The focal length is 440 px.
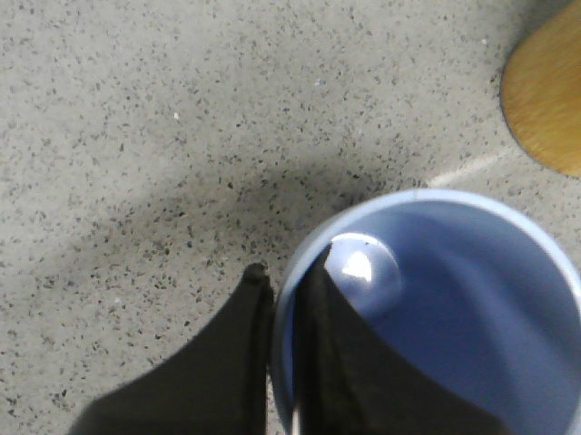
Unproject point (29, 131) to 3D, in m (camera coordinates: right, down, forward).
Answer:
(-0.121, -0.030, 0.208)

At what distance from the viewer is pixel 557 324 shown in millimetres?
120

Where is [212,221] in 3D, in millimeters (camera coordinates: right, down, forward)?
(-37, 11, 208)

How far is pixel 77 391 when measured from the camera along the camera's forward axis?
0.642ft

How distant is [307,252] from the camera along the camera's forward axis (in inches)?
4.45

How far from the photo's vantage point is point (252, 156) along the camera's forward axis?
214 millimetres

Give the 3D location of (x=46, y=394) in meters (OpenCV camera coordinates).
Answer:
(-0.106, 0.086, 0.194)

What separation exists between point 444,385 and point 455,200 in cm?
6.7

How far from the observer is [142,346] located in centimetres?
20.0

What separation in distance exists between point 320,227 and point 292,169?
9.3 centimetres

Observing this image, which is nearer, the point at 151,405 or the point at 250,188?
the point at 151,405

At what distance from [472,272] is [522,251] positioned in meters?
0.03

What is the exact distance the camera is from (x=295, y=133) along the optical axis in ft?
0.71

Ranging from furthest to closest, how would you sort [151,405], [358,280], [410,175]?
[410,175] > [358,280] > [151,405]

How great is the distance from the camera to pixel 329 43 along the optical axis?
0.22 meters

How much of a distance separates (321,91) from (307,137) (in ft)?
0.08

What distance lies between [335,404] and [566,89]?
0.17 meters

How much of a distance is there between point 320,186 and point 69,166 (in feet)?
0.38

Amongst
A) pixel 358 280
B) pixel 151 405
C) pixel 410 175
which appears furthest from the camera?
pixel 410 175

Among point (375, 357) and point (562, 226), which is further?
point (562, 226)

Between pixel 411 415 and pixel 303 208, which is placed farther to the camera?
pixel 303 208

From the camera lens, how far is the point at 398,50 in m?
0.23

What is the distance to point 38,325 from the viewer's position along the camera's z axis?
0.20 metres
